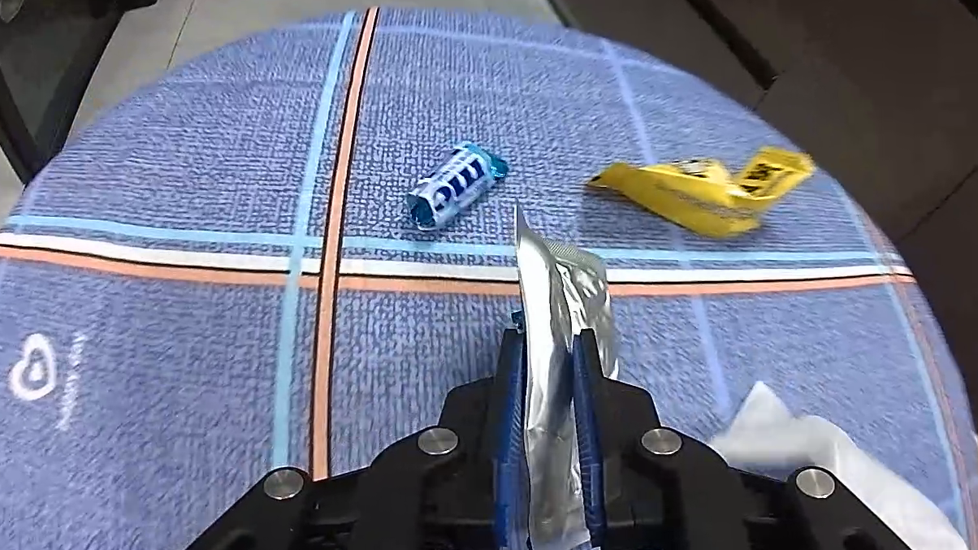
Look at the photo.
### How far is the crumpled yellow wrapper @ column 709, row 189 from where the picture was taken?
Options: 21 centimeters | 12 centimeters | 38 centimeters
21 centimeters

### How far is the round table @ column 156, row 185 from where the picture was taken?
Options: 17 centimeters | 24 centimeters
17 centimeters

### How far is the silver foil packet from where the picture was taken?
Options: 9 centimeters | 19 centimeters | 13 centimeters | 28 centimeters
13 centimeters

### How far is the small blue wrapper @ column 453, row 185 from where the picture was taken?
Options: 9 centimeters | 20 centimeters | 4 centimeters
20 centimeters

